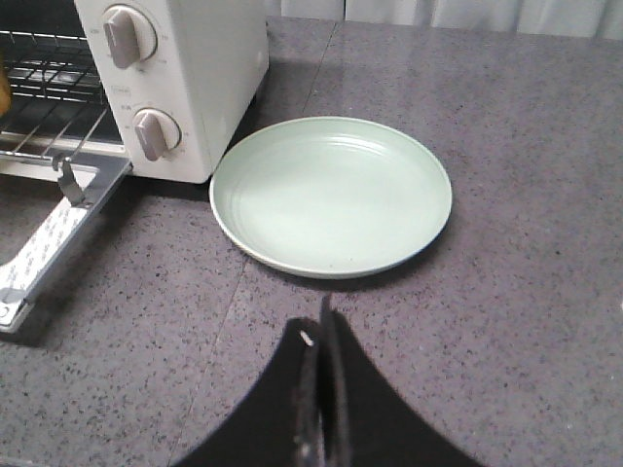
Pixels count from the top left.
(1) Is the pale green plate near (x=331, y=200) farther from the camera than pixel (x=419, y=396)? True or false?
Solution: true
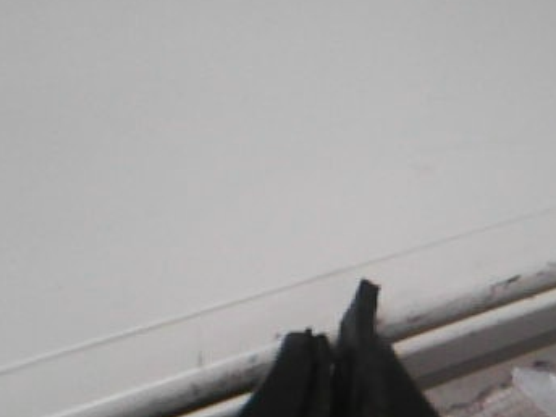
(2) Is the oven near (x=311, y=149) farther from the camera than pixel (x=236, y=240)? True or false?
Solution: true
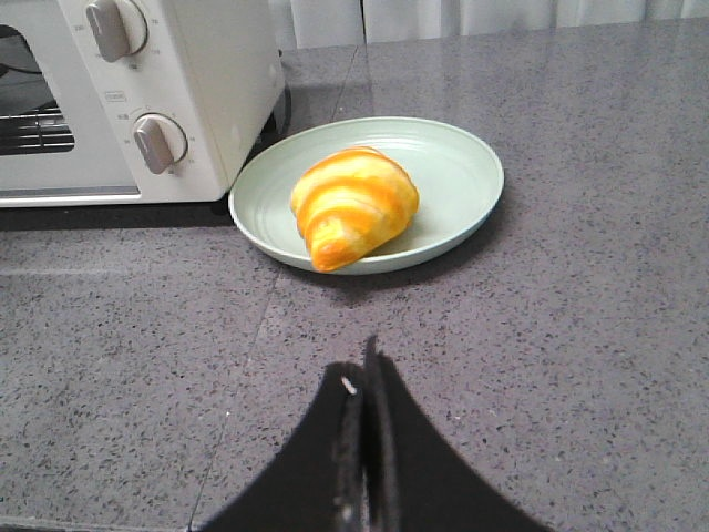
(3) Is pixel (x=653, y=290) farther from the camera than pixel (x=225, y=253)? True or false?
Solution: false
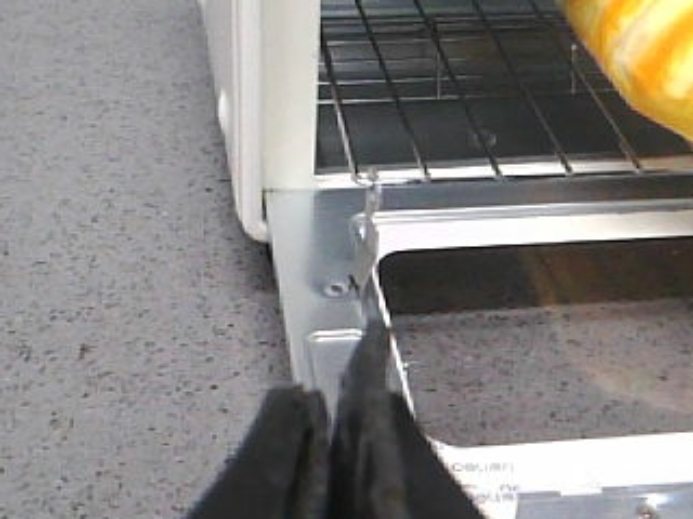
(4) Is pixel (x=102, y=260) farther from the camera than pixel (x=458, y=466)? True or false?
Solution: true
